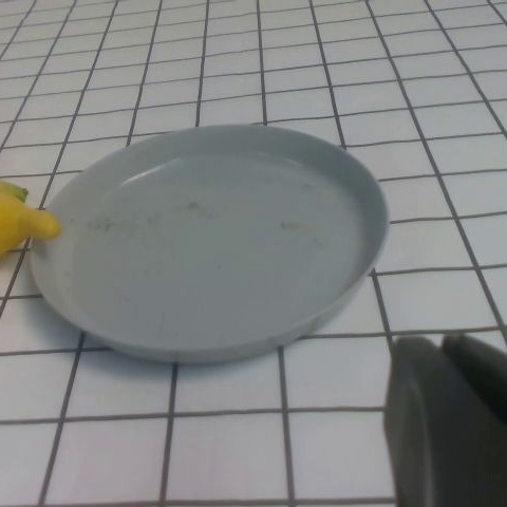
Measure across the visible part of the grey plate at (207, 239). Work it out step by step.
Physical size ≈ 18.6 cm
Opposite edges: (32, 274), (388, 215)
Size in the image = √((388 - 32)² + (274 - 215)²) = 361 px
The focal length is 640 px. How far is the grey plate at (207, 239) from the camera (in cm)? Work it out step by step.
Distance = focal length · physical size / size in the image = 640 · 18.6 / 361 = 33.0 cm
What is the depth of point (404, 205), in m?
0.361
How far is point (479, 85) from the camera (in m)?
0.447
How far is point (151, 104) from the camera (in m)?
0.499
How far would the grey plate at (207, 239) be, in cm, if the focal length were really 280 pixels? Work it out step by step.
Distance = focal length · physical size / size in the image = 280 · 18.6 / 361 = 14.4 cm
